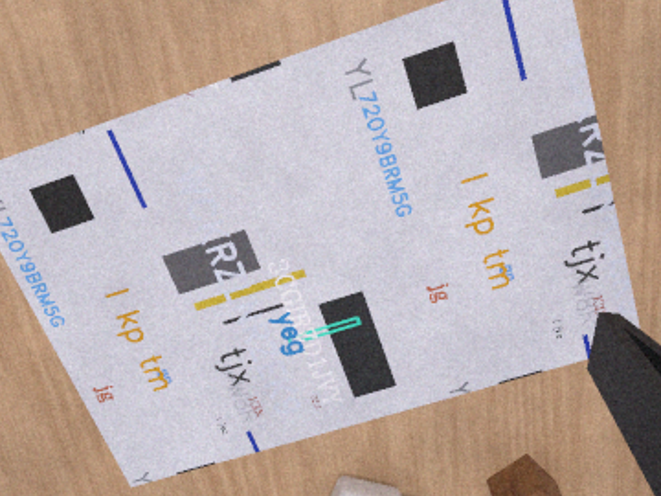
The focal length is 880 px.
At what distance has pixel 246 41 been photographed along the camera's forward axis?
397mm

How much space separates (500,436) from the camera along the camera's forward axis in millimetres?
508

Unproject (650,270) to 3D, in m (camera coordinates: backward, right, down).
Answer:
(-0.465, 0.162, 0.012)

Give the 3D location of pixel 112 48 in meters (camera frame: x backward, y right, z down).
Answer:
(-0.394, -0.099, -0.091)

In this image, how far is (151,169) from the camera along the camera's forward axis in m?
0.421

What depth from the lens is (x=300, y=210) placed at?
436 millimetres

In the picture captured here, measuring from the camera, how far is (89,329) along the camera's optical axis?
460 mm

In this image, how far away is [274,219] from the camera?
0.438 metres

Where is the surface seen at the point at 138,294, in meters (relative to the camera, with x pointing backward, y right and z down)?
(-0.452, -0.100, 0.024)

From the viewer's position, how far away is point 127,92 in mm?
403

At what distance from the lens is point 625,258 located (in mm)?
460

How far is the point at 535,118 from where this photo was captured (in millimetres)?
423
